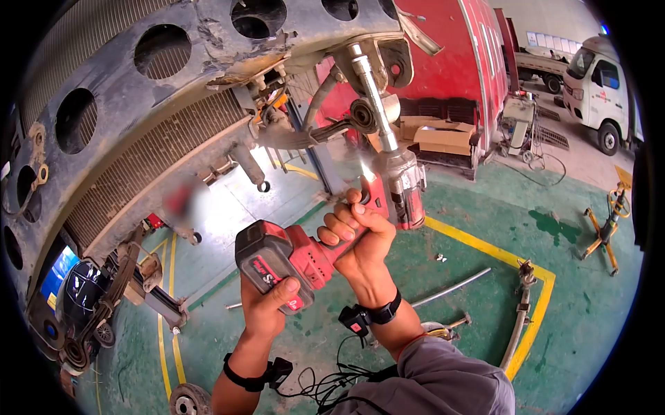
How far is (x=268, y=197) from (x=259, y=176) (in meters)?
3.136

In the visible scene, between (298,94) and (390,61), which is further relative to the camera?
(298,94)

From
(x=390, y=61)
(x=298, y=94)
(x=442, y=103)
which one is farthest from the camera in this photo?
(x=442, y=103)

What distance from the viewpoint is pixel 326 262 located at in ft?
0.860

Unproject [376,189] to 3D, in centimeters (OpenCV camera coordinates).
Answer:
(6.6, -1.1, 27.0)

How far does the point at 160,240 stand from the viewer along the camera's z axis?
12.349ft

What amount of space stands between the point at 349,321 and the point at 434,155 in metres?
2.545

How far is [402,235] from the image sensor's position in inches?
78.04

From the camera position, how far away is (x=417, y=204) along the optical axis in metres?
0.282

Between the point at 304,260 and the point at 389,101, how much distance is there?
0.871 feet

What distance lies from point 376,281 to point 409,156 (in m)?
0.184

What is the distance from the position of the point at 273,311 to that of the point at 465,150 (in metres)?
2.493

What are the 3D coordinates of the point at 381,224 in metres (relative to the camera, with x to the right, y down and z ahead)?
(0.071, 0.034, 0.262)

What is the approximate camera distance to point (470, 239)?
62.93 inches

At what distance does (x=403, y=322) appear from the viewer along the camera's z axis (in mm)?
304

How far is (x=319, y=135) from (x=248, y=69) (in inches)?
12.05

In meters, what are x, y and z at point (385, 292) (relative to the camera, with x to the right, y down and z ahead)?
(0.094, 0.149, 0.300)

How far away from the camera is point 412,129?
2706 mm

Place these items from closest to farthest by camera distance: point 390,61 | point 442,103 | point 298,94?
point 390,61
point 298,94
point 442,103

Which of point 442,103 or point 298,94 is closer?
point 298,94

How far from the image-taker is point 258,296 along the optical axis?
23.2 centimetres

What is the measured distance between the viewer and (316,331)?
4.759 feet
